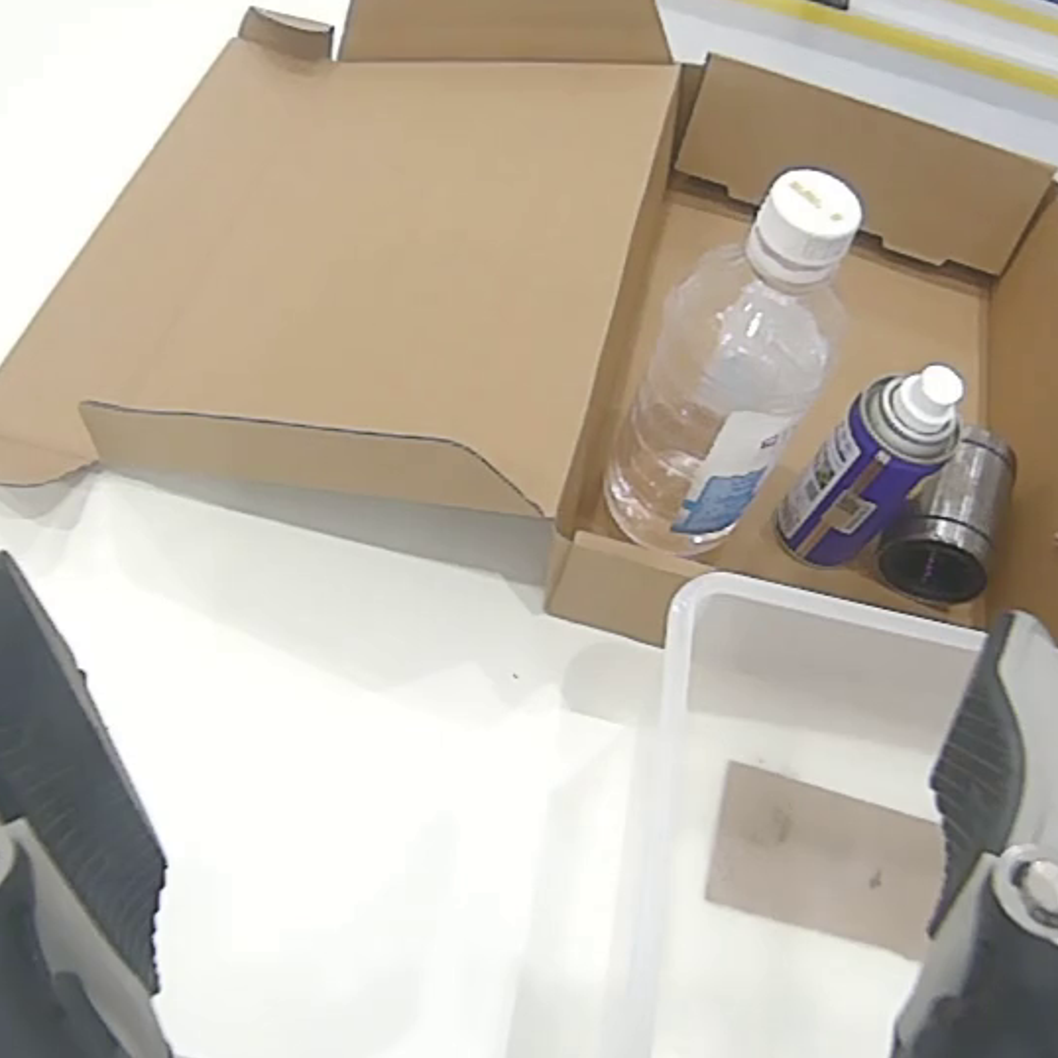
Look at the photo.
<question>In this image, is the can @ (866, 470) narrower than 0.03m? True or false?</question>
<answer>false</answer>
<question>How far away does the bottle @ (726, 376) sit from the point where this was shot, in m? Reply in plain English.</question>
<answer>The bottle @ (726, 376) has a depth from the camera of 0.329m.</answer>
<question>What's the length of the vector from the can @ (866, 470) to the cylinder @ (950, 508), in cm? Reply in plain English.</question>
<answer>A string stretched from the can @ (866, 470) to the cylinder @ (950, 508) would measure 6.1cm.</answer>
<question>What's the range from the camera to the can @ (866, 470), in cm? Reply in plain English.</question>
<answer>The distance between the lens and the can @ (866, 470) is 38.0cm.</answer>
